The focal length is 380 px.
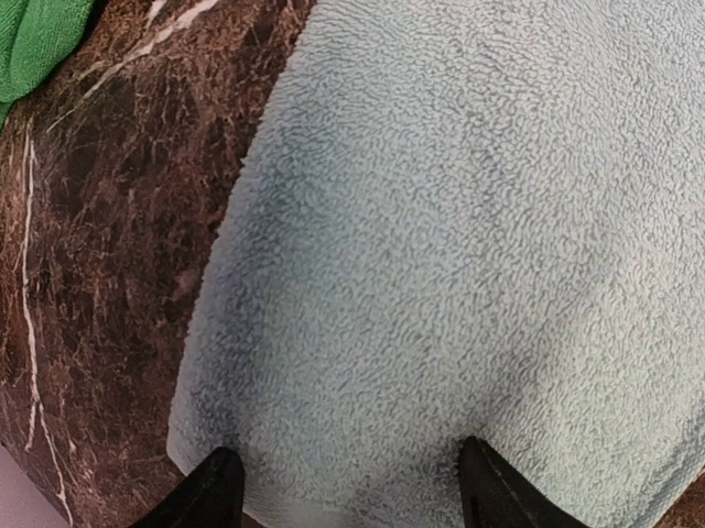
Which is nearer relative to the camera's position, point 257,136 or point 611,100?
point 611,100

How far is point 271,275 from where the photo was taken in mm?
99

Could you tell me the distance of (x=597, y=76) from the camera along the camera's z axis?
0.220 ft

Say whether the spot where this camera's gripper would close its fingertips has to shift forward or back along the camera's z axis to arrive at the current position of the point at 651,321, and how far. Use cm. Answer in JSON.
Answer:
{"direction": "back", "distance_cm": 2.4}

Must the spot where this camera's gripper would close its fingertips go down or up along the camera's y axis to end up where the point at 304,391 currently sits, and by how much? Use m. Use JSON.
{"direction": "up", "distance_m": 0.020}

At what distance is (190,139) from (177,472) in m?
0.13

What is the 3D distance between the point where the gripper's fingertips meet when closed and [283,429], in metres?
0.02

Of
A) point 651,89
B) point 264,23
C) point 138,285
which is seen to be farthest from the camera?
point 138,285

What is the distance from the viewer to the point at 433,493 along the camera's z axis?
3.60 inches

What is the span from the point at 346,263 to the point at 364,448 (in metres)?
0.05

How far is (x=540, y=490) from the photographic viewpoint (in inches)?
3.18

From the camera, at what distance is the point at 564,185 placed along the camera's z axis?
0.07 meters

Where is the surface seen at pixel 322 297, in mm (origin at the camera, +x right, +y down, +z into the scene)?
(-5, 8, 94)

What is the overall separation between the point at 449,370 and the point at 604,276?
4.3cm

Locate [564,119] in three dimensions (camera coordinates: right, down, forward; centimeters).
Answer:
(5.0, -3.3, 7.1)

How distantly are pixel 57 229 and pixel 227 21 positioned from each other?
11.2 centimetres

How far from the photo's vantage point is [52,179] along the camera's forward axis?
5.08 inches

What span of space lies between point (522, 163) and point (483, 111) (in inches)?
0.58

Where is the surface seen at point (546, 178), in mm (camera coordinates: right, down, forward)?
(45, -19, 74)

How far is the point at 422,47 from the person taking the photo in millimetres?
79

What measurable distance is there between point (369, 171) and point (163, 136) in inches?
2.75

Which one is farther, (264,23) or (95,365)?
(95,365)

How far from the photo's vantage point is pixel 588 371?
0.07 meters

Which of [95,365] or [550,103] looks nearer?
[550,103]

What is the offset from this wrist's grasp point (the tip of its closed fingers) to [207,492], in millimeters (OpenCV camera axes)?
(-32, -4, -24)

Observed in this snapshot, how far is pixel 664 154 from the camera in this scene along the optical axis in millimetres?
63

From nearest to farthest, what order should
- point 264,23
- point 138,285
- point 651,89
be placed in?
1. point 651,89
2. point 264,23
3. point 138,285
